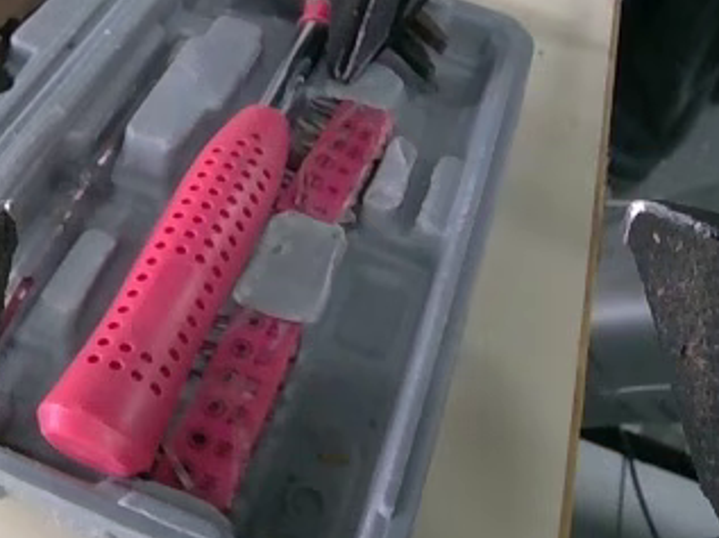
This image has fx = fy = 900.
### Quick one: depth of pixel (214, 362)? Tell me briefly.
Pixel (214, 362) is at a depth of 0.198 m.

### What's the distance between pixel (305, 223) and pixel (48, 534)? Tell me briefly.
Measured in 3D, the distance from pixel (305, 223) to pixel (48, 534) is 0.094 m.

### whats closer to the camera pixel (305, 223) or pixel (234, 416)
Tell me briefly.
From the camera's viewpoint, the closer of pixel (305, 223) and pixel (234, 416) is pixel (234, 416).

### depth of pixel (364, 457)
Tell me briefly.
The distance from the camera to pixel (364, 457) is 0.212 m.

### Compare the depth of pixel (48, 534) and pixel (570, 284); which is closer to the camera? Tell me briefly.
The nearer to the camera, of pixel (48, 534) and pixel (570, 284), is pixel (48, 534).

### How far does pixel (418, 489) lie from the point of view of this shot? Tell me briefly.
The distance between the lens and pixel (418, 489) is 0.186 m.

